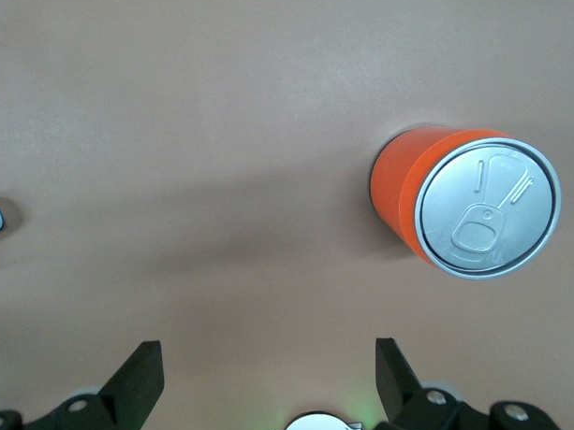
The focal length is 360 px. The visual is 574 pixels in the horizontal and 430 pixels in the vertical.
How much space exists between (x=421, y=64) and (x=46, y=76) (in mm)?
587

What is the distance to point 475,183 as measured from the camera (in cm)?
42.7

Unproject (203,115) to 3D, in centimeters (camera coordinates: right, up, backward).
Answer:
(-13.3, 16.0, -58.0)

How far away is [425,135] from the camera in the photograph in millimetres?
512

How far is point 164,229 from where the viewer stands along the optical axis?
634 millimetres

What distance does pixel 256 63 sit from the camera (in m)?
0.558

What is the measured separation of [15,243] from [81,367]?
0.270 meters

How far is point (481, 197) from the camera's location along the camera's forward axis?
1.414 ft

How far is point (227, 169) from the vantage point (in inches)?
23.77

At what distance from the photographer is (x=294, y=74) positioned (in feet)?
1.842

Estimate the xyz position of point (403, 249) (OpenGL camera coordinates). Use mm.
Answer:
(205, -60, -635)

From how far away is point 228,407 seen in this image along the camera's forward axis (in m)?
0.734

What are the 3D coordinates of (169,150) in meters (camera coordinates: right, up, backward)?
(-0.193, 0.105, -0.596)

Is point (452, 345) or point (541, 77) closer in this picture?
point (541, 77)

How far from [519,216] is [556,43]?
0.313 meters

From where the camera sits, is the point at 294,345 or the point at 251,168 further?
the point at 294,345

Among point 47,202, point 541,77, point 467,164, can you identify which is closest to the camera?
point 467,164

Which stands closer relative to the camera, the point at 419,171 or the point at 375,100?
the point at 419,171

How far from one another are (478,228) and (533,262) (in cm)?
29.3

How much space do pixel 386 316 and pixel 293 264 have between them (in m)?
0.201

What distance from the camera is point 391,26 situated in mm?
541

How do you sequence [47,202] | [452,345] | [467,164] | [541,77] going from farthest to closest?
[452,345]
[47,202]
[541,77]
[467,164]

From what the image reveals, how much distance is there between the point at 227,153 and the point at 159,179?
12.3cm
